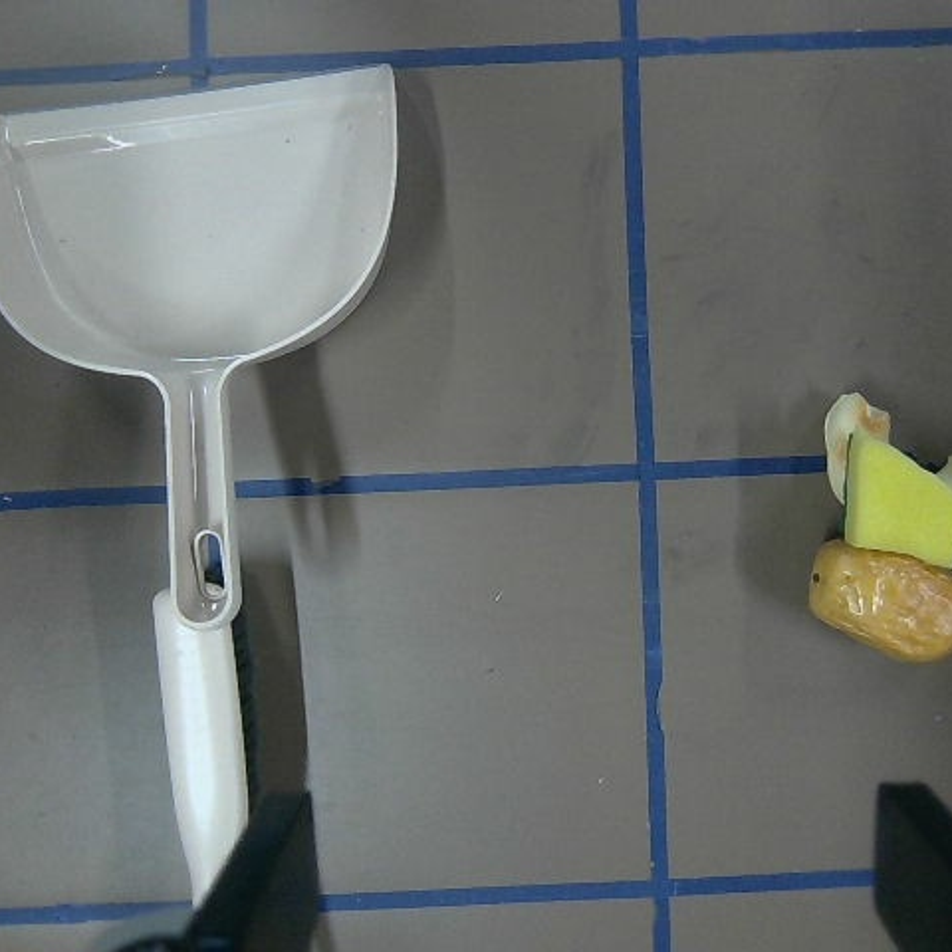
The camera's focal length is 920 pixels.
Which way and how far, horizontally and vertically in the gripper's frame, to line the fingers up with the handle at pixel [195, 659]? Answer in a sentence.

To center the handle at pixel [195, 659] on the tool axis, the gripper moves 18.0 centimeters left and 6.5 centimeters down.

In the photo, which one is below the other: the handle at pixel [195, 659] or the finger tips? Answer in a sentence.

The finger tips appear below the handle at pixel [195, 659] in the photo.

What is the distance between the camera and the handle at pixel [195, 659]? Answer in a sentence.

Relative to the camera, the handle at pixel [195, 659] sits at a depth of 46.3 centimeters.

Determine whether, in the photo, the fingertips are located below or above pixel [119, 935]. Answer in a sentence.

In the photo, the fingertips are above pixel [119, 935].

